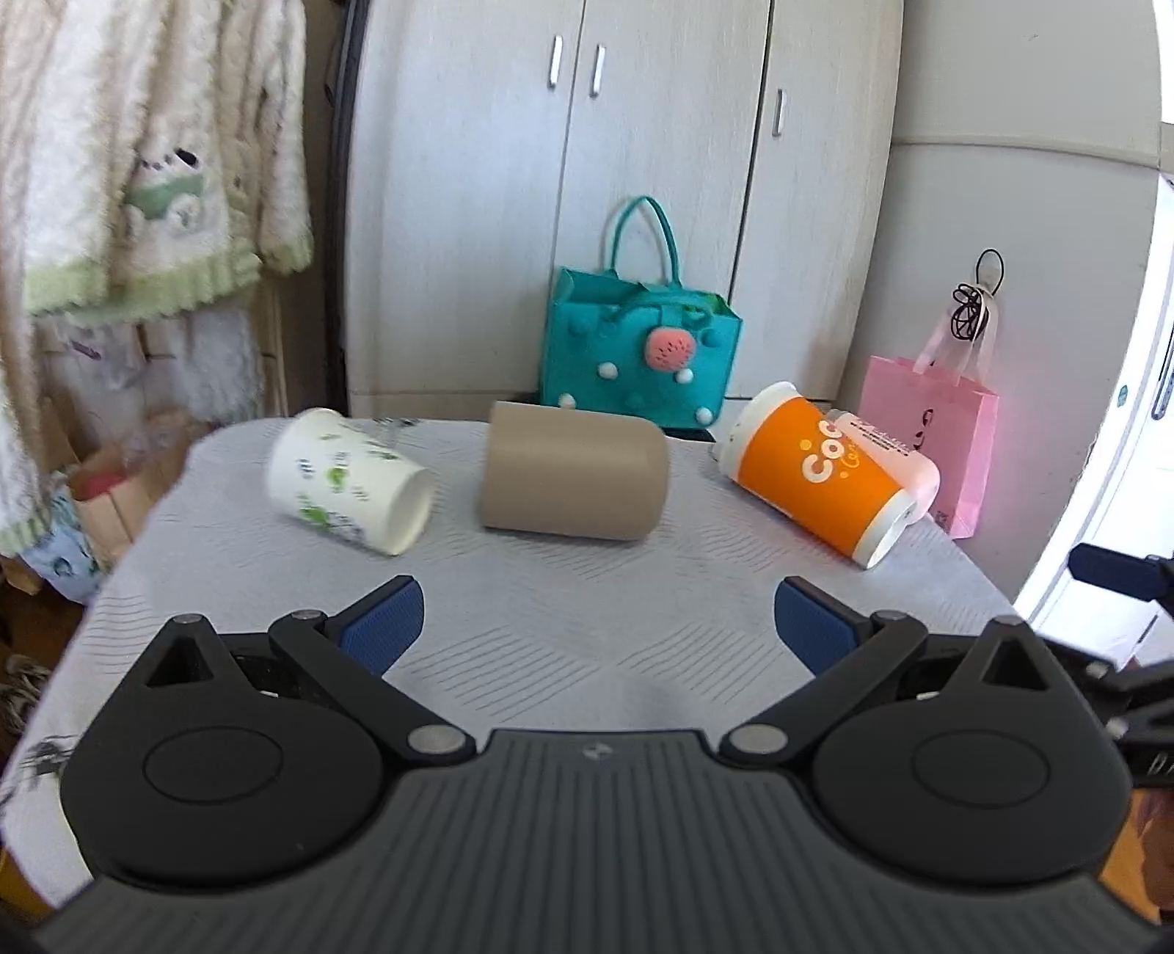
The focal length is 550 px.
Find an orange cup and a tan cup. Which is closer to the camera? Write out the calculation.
Orange cup: at (792, 459), depth: about 35.3 cm
Tan cup: at (564, 472), depth: about 29.5 cm
Compare the depths: 29.5 < 35.3
Closer: tan cup
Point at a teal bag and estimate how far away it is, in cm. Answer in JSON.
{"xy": [633, 349], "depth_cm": 78.0}
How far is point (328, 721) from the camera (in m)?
0.06
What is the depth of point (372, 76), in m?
0.65
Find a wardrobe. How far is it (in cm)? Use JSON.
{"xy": [499, 130], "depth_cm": 75.5}
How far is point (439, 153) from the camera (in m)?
0.75
